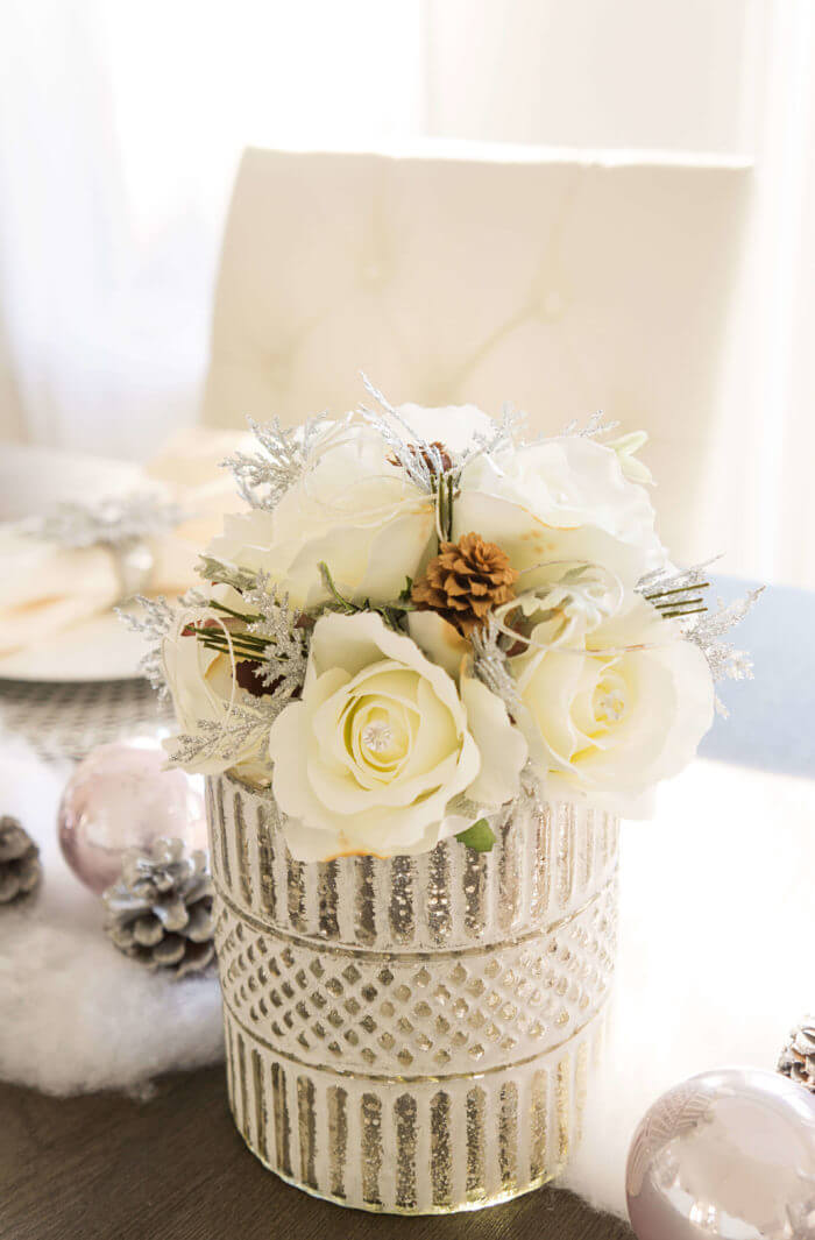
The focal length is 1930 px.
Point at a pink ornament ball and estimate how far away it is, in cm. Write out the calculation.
Location: (126, 808)
Endpoints: (59, 845), (199, 776)
Span in pixels = sqrt((199 - 59)^2 + (845 - 776)^2) = 156 px
Real span: about 7.3 cm
Distance = focal length * real span / span in pixels = 1930 * 7.3 / 156 = 90.3 cm
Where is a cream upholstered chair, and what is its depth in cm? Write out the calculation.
Location: (487, 292)
Endpoints: (222, 267), (724, 319)
Span in pixels = sqrt((724 - 222)^2 + (319 - 267)^2) = 505 px
Real span: about 40.3 cm
Distance = focal length * real span / span in pixels = 1930 * 40.3 / 505 = 154.0 cm
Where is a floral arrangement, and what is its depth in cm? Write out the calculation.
Location: (438, 628)
Endpoints: (155, 643), (751, 603)
Span in pixels = sqrt((751 - 155)^2 + (643 - 603)^2) = 597 px
Real span: about 20.7 cm
Distance = focal length * real span / span in pixels = 1930 * 20.7 / 597 = 66.9 cm
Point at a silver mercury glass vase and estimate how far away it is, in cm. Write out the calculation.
Location: (412, 1003)
Endpoints: (226, 1006), (606, 998)
Span in pixels = sqrt((606 - 226)^2 + (1006 - 998)^2) = 380 px
Real span: about 14.1 cm
Distance = focal length * real span / span in pixels = 1930 * 14.1 / 380 = 71.6 cm
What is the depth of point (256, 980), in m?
0.731
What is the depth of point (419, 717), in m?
0.654
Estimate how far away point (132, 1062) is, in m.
0.801
